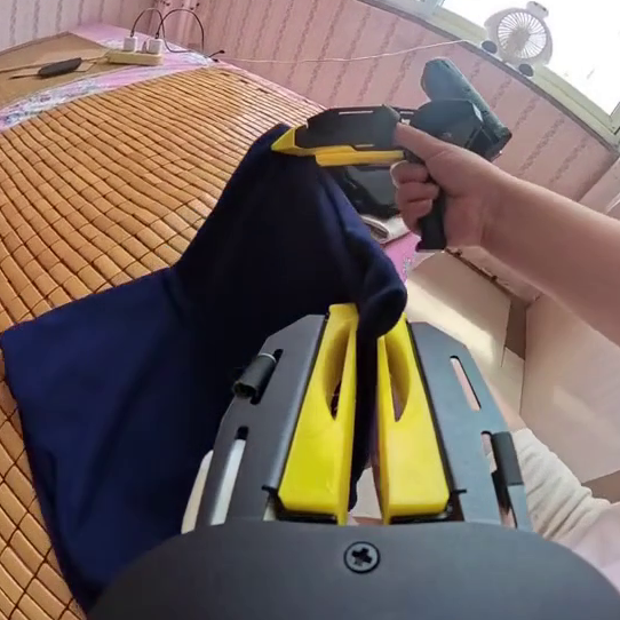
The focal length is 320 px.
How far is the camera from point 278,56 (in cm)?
150.7

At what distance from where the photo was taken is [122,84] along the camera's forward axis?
0.757m

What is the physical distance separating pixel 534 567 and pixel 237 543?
2.10 inches

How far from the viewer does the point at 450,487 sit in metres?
0.059

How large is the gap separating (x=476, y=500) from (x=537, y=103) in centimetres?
167.1

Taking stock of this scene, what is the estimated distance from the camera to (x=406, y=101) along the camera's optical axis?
135.1 cm

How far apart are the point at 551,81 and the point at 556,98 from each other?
0.135 m

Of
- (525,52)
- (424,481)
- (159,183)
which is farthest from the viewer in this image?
(525,52)

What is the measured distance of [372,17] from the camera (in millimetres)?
1154

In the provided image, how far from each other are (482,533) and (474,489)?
0.013 metres

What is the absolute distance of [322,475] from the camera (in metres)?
0.067

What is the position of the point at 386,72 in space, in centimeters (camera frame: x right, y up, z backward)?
(32.4, 117.5, -130.9)

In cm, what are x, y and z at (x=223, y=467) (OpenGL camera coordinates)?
(-2.1, -3.6, -7.0)

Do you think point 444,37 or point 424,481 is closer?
point 424,481

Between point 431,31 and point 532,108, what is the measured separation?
591 millimetres

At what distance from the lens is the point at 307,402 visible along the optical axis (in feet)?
0.274

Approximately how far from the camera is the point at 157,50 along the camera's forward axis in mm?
898

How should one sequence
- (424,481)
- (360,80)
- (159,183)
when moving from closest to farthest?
(424,481) → (159,183) → (360,80)

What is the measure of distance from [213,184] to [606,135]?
1659 millimetres

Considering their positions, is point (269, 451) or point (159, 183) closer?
point (269, 451)

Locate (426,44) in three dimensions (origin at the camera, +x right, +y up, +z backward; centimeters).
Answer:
(47.5, 124.3, -112.4)

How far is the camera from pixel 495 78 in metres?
1.061
